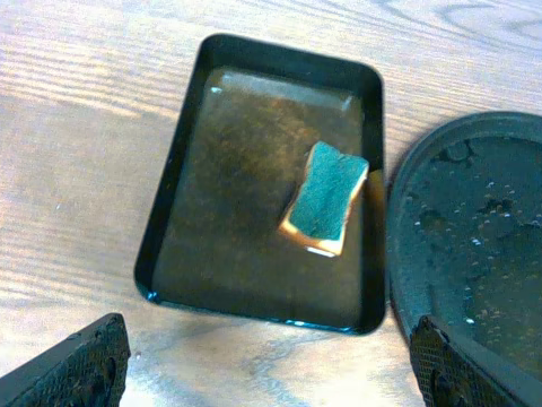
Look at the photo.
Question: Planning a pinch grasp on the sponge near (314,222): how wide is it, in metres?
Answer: 0.046 m

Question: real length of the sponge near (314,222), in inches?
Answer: 3.5 in

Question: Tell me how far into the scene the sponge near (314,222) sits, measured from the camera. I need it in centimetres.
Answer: 30.5 cm

